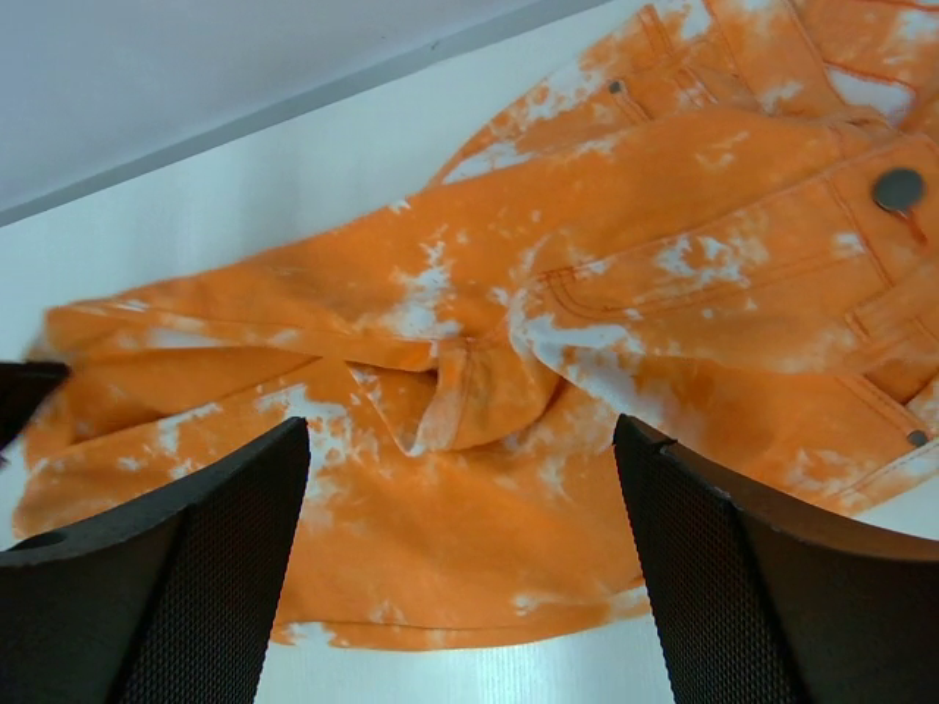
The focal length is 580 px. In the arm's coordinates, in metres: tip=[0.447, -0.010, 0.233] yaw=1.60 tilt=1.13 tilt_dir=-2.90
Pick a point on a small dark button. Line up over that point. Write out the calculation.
Small dark button: pixel (901, 187)
Spot straight below the gripper: (599, 456)
Gap right in the picture: about 0.150 m
Gap up in the picture: about 0.118 m
Picture right, in the arm's axes = (cos(yaw), sin(yaw)) = (cos(1.60), sin(1.60)) = (-0.029, 1.000)
Picture up, in the arm's axes = (-sin(yaw), cos(yaw)) = (-1.000, -0.029)
Move = gap right * picture right + gap up * picture up = 0.150 * (-0.029, 1.000) + 0.118 * (-1.000, -0.029) = (-0.122, 0.147) m
Target = tip + move = (0.447, -0.010) + (-0.122, 0.147) = (0.325, 0.137) m
Distance to move = sqrt((-0.122)^2 + 0.147^2) = 0.191 m
Lined up before moving (within 0.02 m)? 0.191 >= 0.02, so no
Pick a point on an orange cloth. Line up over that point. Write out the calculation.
Orange cloth: pixel (794, 358)
Spot straight below the gripper: (599, 456)
Gap right in the picture: about 0.098 m
Gap up in the picture: about 0.042 m
Picture right, in the arm's axes = (cos(yaw), sin(yaw)) = (cos(1.60), sin(1.60)) = (-0.029, 1.000)
Picture up, in the arm's axes = (-sin(yaw), cos(yaw)) = (-1.000, -0.029)
Move = gap right * picture right + gap up * picture up = 0.098 * (-0.029, 1.000) + 0.042 * (-1.000, -0.029) = (-0.045, 0.097) m
Target = tip + move = (0.447, -0.010) + (-0.045, 0.097) = (0.402, 0.087) m
Distance to move = sqrt((-0.045)^2 + 0.097^2) = 0.107 m
Lined up before moving (within 0.02 m)? 0.107 >= 0.02, so no
